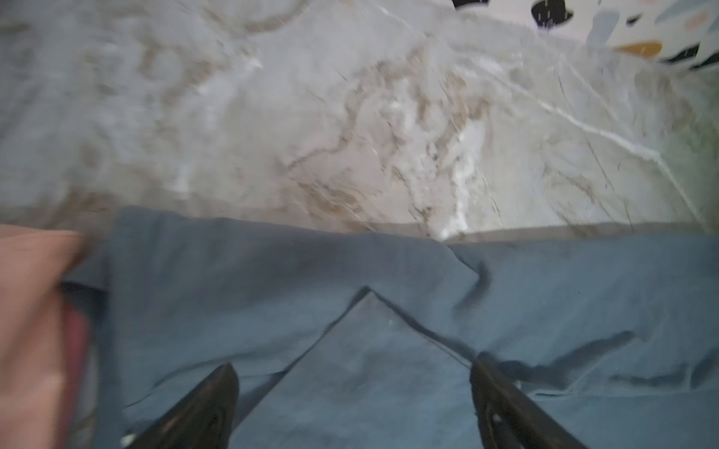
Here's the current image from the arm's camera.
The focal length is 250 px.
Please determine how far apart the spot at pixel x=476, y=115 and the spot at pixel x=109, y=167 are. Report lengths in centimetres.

27.4 cm

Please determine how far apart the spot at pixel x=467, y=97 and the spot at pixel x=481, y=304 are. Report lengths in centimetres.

16.5 cm

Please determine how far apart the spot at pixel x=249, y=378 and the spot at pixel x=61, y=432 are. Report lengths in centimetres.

8.8 cm

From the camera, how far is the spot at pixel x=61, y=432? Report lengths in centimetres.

12.6 cm

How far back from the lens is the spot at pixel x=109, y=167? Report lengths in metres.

0.158 m

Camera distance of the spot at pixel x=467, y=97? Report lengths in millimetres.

221 mm

